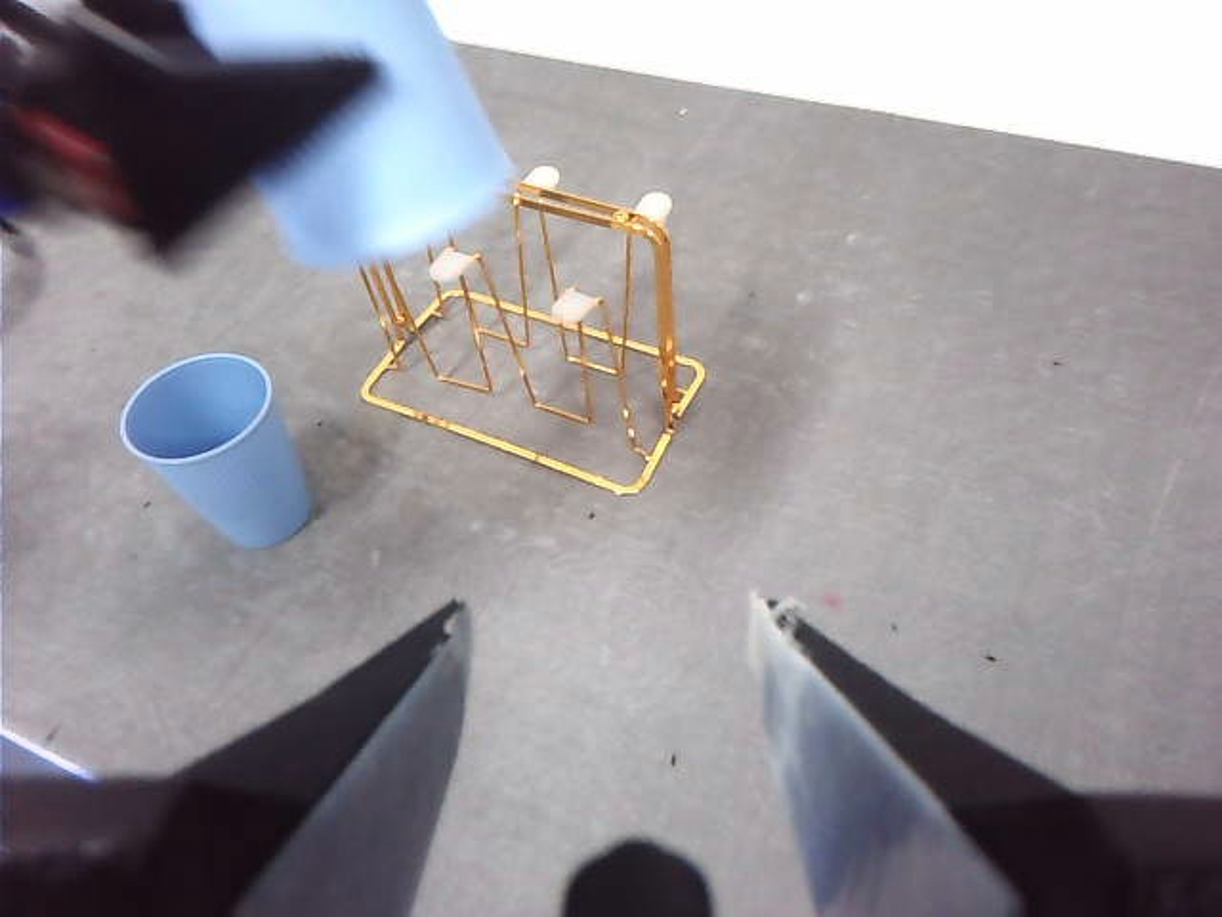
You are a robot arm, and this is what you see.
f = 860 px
(1) Along the viewing direction, how far away is the light blue cup at (205, 425)?
1) 21.0 inches
2) 41.3 inches
Solution: 1) 21.0 inches
(2) Can you estimate how wide the light blue cup at (205, 425) actually is?
1) 2.9 inches
2) 1.5 inches
Solution: 1) 2.9 inches
